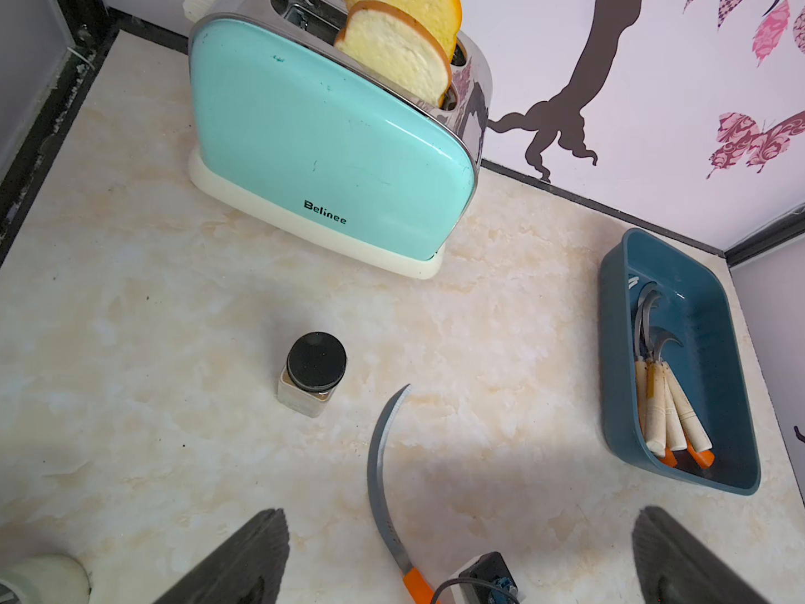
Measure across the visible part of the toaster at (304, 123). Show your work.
Actual size ≈ 23.3 cm
Opposite edges: (192, 97), (479, 165)
Size in pixels = √((479 - 192)² + (165 - 97)²) = 295 px
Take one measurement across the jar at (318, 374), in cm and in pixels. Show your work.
Actual size ≈ 4.0 cm
Opposite edges: (286, 359), (337, 384)
Size in pixels = √((337 - 286)² + (384 - 359)²) = 57 px
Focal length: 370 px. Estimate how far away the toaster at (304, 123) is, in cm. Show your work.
Depth = focal length × actual size / size in pixels = 370 × 23.3 / 295 = 29.2 cm
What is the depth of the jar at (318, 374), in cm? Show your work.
Depth = focal length × actual size / size in pixels = 370 × 4.0 / 57 = 26.0 cm
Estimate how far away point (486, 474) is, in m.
0.419
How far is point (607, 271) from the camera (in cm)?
59.1
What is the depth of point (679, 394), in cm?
55.7
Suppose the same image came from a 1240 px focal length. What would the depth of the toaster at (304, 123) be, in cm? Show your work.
Depth = focal length × actual size / size in pixels = 1240 × 23.3 / 295 = 97.9 cm
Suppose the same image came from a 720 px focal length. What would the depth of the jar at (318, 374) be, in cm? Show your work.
Depth = focal length × actual size / size in pixels = 720 × 4.0 / 57 = 50.5 cm
